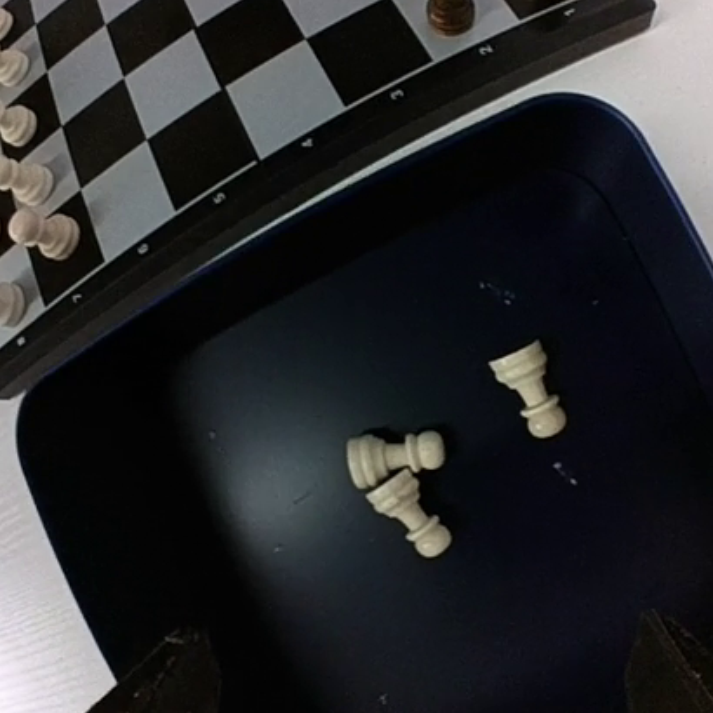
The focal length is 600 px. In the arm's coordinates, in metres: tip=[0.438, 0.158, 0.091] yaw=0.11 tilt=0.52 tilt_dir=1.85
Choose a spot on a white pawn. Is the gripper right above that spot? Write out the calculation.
White pawn: pixel (520, 371)
Spot straight below the gripper: (448, 548)
Gap right in the picture ≈ 0.021 m
Gap up in the picture ≈ 0.052 m
Picture right, in the arm's axes = (cos(yaw), sin(yaw)) = (cos(0.11), sin(0.11)) = (0.994, 0.110)
Picture up, in the arm's axes = (-sin(yaw), cos(yaw)) = (-0.110, 0.994)
Move = gap right * picture right + gap up * picture up = 0.021 * (0.994, 0.110) + 0.052 * (-0.110, 0.994) = (0.015, 0.054) m
New position = tip + move = (0.438, 0.158) + (0.015, 0.054) = (0.453, 0.212) m
Distance to move = sqrt(0.015^2 + 0.054^2) = 0.056 m
Lined up (within 0.02 m)? 0.056 >= 0.02, so no
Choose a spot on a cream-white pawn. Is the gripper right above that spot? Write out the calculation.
Cream-white pawn: pixel (393, 498)
Spot straight below the gripper: (448, 548)
Gap right in the picture ≈ -0.015 m
Gap up in the picture ≈ 0.016 m
Picture right, in the arm's axes = (cos(yaw), sin(yaw)) = (cos(0.11), sin(0.11)) = (0.994, 0.110)
Picture up, in the arm's axes = (-sin(yaw), cos(yaw)) = (-0.110, 0.994)
Move = gap right * picture right + gap up * picture up = -0.015 * (0.994, 0.110) + 0.016 * (-0.110, 0.994) = (-0.017, 0.014) m
New position = tip + move = (0.438, 0.158) + (-0.017, 0.014) = (0.421, 0.172) m
Distance to move = sqrt((-0.017)^2 + 0.014^2) = 0.022 m
Lined up (within 0.02 m)? 0.022 >= 0.02, so no
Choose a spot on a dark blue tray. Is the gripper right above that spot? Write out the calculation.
Dark blue tray: pixel (185, 446)
Spot straight below the gripper: (448, 548)
Gap right in the picture ≈ -0.090 m
Gap up in the picture ≈ 0.029 m
Picture right, in the arm's axes = (cos(yaw), sin(yaw)) = (cos(0.11), sin(0.11)) = (0.994, 0.110)
Picture up, in the arm's axes = (-sin(yaw), cos(yaw)) = (-0.110, 0.994)
Move = gap right * picture right + gap up * picture up = -0.090 * (0.994, 0.110) + 0.029 * (-0.110, 0.994) = (-0.093, 0.019) m
New position = tip + move = (0.438, 0.158) + (-0.093, 0.019) = (0.345, 0.177) m
Distance to move = sqrt((-0.093)^2 + 0.019^2) = 0.095 m
Lined up (within 0.02 m)? 0.095 >= 0.02, so no
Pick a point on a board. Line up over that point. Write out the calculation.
Board: pixel (213, 80)
Spot straight below the gripper: (448, 548)
Gap right in the picture ≈ -0.078 m
Gap up in the picture ≈ 0.152 m
Picture right, in the arm's axes = (cos(yaw), sin(yaw)) = (cos(0.11), sin(0.11)) = (0.994, 0.110)
Picture up, in the arm's axes = (-sin(yaw), cos(yaw)) = (-0.110, 0.994)
Move = gap right * picture right + gap up * picture up = -0.078 * (0.994, 0.110) + 0.152 * (-0.110, 0.994) = (-0.094, 0.143) m
New position = tip + move = (0.438, 0.158) + (-0.094, 0.143) = (0.344, 0.301) m
Distance to move = sqrt((-0.094)^2 + 0.143^2) = 0.171 m
Lined up before the move (within 0.02 m)? 0.171 >= 0.02, so no
